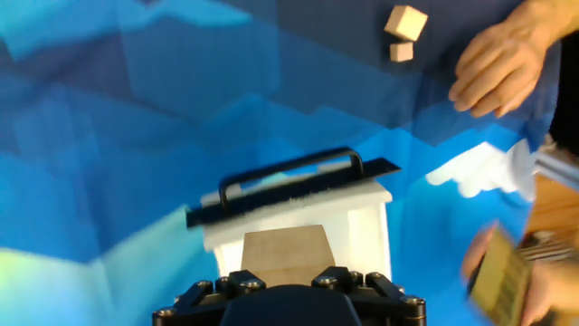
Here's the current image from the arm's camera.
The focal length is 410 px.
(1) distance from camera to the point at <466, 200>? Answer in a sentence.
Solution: It's about 62.5 cm away.
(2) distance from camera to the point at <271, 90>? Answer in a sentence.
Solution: It's about 49.4 cm away.
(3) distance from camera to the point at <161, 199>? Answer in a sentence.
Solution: It's about 51.0 cm away.
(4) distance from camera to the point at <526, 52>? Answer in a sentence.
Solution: It's about 46.9 cm away.
